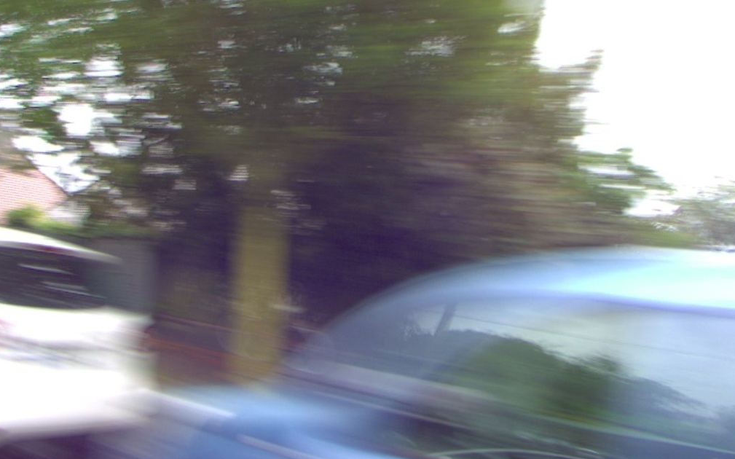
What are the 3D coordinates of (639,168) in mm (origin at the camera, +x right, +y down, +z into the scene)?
(3185, -673, 8585)

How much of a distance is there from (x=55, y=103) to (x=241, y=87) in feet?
21.4

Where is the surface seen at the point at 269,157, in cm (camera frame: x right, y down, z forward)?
(-83, -58, 612)

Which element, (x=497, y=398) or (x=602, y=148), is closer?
(x=497, y=398)

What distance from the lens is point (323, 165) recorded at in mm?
8967

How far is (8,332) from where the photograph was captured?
423 centimetres

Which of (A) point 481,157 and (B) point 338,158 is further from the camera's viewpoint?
(B) point 338,158

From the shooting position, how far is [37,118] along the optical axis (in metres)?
12.2

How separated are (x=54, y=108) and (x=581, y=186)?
819 centimetres

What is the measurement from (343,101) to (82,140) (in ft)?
25.4

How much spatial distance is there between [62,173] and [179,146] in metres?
4.52

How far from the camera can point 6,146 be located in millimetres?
11399

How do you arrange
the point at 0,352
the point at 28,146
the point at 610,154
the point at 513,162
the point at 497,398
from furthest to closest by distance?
1. the point at 28,146
2. the point at 610,154
3. the point at 513,162
4. the point at 0,352
5. the point at 497,398

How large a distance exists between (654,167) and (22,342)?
7.90 meters

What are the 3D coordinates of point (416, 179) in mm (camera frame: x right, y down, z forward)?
(655, -641, 9859)

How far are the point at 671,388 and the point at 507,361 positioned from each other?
5.82ft

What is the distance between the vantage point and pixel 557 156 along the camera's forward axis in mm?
10324

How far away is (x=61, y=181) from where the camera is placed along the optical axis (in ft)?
40.0

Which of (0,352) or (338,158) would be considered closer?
(0,352)

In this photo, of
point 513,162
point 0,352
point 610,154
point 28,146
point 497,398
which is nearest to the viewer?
point 497,398

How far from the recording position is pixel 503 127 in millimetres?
7860

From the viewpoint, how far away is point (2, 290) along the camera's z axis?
4.27 metres

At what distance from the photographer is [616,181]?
8761 millimetres
